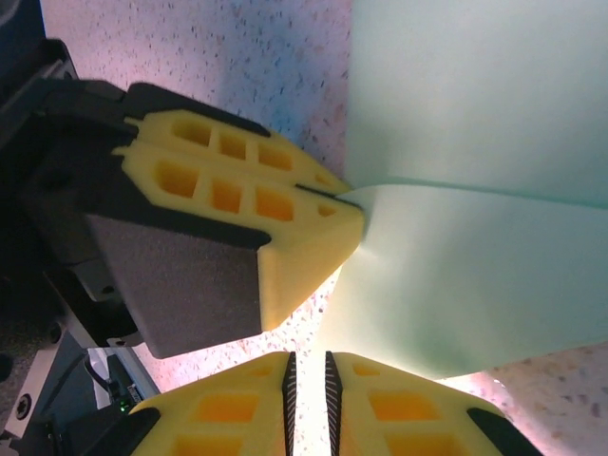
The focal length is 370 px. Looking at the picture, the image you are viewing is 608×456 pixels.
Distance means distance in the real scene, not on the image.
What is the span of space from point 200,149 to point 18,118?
1.51 inches

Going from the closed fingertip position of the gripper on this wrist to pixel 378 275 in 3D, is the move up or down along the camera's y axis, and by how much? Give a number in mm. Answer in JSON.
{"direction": "up", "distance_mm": 22}

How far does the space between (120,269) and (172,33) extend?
162mm

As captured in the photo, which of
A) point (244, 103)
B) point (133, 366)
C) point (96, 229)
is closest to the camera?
point (96, 229)

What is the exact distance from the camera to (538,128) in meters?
0.07

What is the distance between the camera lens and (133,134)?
0.09 meters

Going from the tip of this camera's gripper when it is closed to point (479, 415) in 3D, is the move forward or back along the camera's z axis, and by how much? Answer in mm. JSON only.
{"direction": "back", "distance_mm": 33}

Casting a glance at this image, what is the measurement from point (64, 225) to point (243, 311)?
0.137ft

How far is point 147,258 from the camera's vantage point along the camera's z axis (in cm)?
7.3

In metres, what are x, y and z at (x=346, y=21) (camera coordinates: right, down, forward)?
(0.012, -0.060, 0.105)

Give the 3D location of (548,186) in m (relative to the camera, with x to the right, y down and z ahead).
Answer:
(0.049, -0.009, 0.074)

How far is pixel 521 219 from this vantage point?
0.08m

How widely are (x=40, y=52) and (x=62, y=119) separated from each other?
44 mm

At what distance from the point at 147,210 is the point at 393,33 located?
0.07m

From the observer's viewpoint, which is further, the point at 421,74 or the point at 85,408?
the point at 85,408

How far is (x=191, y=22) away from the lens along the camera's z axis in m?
0.17

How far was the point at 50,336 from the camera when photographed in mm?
94

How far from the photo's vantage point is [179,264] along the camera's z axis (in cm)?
7.5

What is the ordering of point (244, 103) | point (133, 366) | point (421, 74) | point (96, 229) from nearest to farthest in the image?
point (96, 229), point (421, 74), point (244, 103), point (133, 366)

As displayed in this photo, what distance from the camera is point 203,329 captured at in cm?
9.3

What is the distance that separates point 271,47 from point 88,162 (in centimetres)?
8.2

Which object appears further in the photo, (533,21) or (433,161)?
(433,161)

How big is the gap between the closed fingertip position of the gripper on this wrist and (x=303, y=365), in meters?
0.06

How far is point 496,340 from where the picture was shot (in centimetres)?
8.7

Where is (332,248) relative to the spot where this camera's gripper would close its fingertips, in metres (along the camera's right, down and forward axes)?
(0.006, -0.030, 0.004)

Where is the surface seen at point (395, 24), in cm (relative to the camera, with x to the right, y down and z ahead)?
(2.3, -5.2, 9.3)

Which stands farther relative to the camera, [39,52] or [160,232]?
[39,52]
